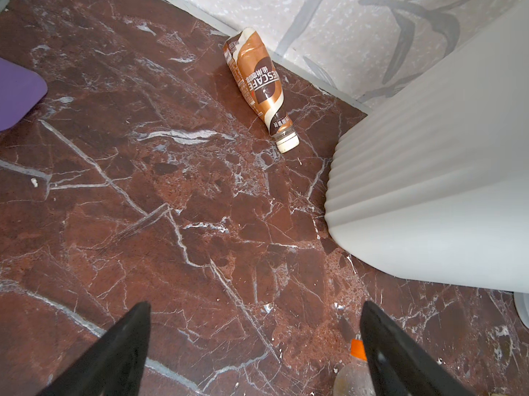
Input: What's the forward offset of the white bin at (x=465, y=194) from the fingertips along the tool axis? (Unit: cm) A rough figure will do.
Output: 10 cm
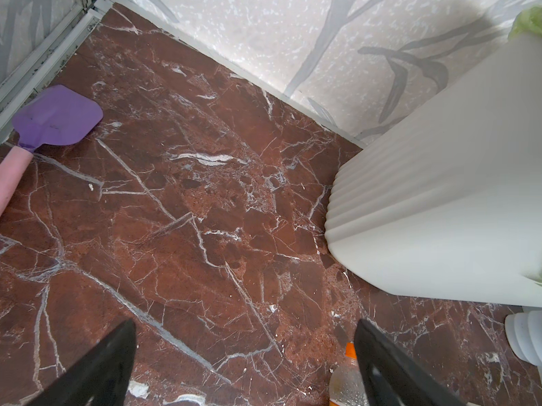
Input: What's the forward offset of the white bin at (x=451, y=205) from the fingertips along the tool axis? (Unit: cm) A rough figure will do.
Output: 13 cm
